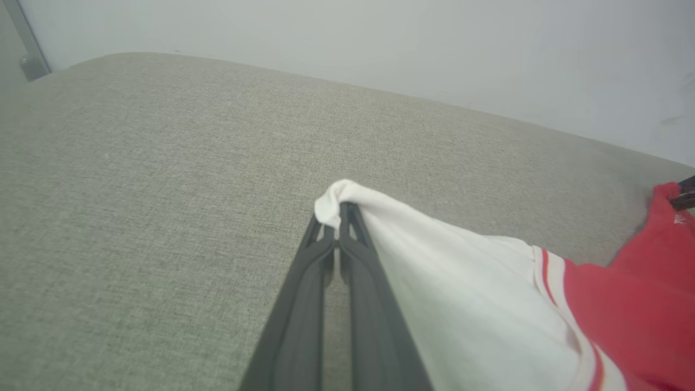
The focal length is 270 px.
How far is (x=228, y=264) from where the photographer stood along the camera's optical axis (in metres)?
0.144

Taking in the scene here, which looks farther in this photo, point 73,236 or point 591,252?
point 591,252

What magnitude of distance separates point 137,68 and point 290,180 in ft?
0.908

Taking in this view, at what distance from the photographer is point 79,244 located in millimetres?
137

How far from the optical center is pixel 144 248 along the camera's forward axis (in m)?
0.143

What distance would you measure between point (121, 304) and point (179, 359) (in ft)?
0.135

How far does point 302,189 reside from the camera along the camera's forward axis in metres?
0.192

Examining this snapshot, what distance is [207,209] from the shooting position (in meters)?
0.166

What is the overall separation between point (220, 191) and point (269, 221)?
43 mm

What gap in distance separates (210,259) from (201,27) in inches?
22.17

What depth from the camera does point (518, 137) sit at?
327 millimetres

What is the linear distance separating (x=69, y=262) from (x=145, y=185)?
0.059m

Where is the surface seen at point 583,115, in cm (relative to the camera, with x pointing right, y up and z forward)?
(53.8, 16.3, 58.1)

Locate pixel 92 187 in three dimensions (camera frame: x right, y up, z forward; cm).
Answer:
(-16.7, 0.0, 16.5)

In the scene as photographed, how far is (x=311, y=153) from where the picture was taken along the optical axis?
0.739 feet

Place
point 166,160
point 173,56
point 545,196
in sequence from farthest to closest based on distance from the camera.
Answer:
point 173,56 → point 545,196 → point 166,160

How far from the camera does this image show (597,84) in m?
0.535

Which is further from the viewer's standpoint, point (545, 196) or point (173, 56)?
point (173, 56)

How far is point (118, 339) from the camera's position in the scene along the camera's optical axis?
0.113 m

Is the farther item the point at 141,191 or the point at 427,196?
the point at 427,196

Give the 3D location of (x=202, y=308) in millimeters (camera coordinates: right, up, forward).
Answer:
(-72, -60, 128)

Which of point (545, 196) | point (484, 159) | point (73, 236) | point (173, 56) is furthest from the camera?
point (173, 56)

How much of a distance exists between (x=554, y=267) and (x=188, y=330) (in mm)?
224
